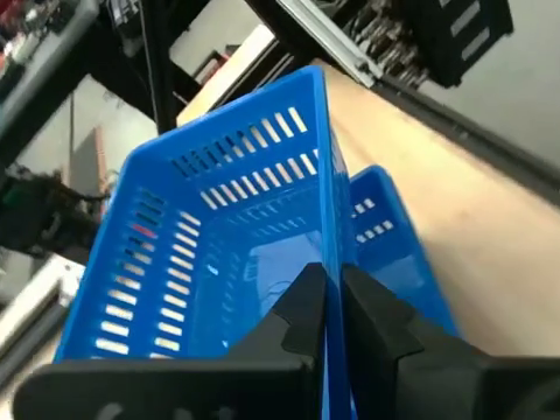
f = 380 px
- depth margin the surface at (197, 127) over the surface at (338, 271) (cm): 10.0
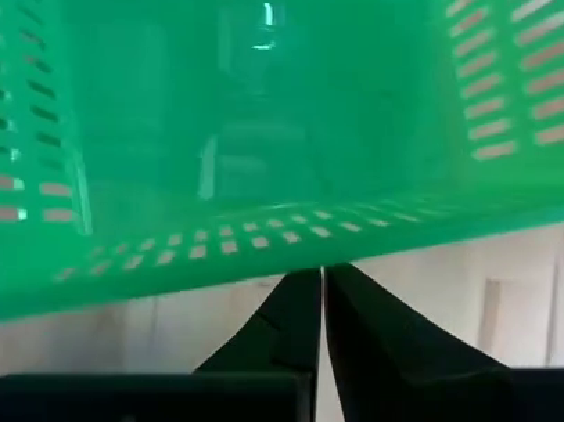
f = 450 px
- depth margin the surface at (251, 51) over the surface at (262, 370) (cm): 13.9
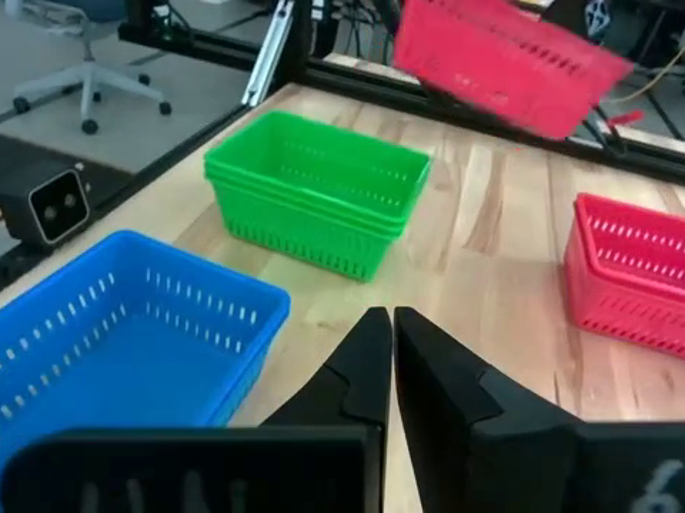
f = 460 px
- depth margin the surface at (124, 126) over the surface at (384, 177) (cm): 177.3
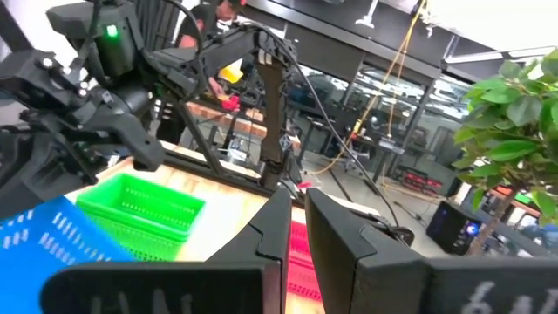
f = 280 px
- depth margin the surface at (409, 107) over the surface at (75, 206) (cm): 356.2
